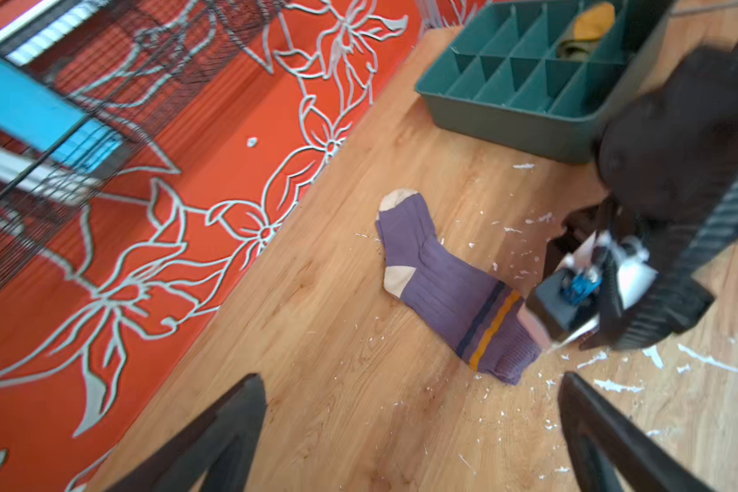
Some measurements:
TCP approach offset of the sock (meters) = 0.251
